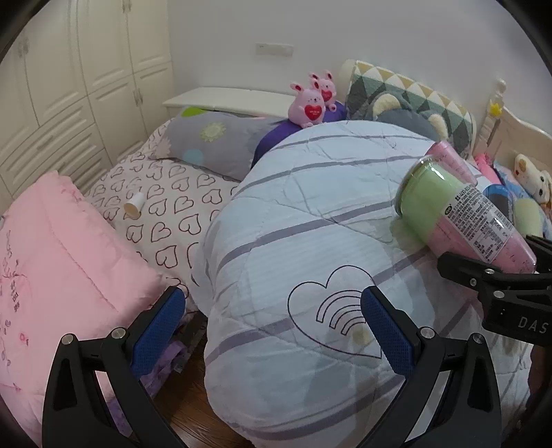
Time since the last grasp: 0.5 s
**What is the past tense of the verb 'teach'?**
Taught

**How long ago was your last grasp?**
0.5 s ago

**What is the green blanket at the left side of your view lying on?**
The blanket there is pink, not green.

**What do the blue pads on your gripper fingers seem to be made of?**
They seem to be made of a soft rubber-like material.

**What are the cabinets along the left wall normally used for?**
They are normally used for storing clothes and other belongings.

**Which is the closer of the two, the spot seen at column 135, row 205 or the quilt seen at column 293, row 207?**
The quilt.

